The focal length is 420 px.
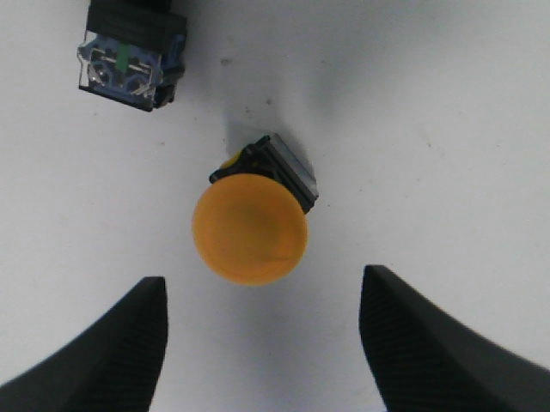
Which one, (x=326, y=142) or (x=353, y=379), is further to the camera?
(x=353, y=379)

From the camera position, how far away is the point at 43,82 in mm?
212

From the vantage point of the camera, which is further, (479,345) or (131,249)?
(131,249)

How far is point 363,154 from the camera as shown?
0.20 metres

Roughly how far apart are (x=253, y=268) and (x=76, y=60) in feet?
0.47

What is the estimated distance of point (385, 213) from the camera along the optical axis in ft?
0.69

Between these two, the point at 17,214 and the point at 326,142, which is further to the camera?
the point at 17,214

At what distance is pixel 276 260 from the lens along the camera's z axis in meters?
0.14

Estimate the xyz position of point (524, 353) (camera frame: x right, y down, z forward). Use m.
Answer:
(0.132, 0.088, 0.224)

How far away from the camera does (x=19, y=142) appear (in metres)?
0.22

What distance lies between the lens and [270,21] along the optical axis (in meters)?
0.20

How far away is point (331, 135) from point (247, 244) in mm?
86

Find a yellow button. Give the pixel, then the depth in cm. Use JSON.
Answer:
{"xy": [249, 227], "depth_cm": 13.7}

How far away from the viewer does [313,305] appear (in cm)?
22.5

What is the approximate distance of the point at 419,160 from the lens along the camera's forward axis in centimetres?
20.4

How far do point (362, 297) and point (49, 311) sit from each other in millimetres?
202

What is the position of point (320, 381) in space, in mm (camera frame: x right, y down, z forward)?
(25, 109, 237)
